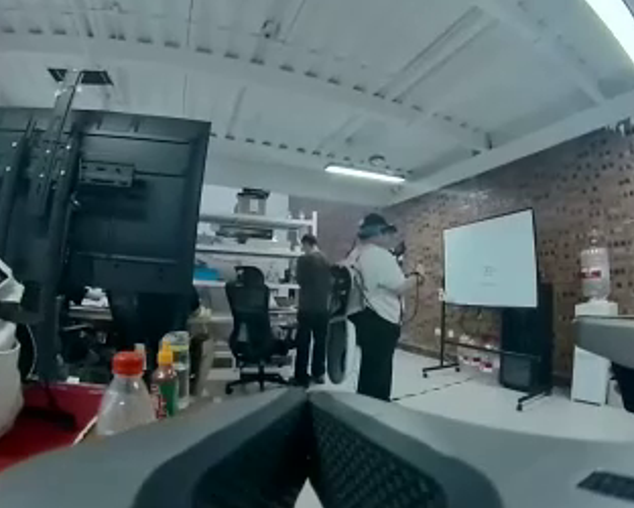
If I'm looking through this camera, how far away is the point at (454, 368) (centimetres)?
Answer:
352.7 cm.
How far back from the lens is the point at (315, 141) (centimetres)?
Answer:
402.3 cm.
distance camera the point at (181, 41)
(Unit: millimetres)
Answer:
2080 mm.
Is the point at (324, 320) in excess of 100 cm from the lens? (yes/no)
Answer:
Yes.
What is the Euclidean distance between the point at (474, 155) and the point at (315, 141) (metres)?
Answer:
2.219 m.
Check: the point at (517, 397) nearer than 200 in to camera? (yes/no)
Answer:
Yes.
